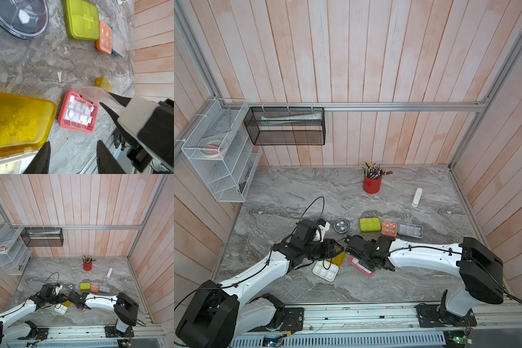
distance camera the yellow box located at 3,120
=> 4.3 in.
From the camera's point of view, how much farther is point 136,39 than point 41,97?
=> 20.1 in.
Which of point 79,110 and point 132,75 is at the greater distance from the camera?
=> Point 132,75.
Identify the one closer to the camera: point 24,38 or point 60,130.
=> Point 24,38.
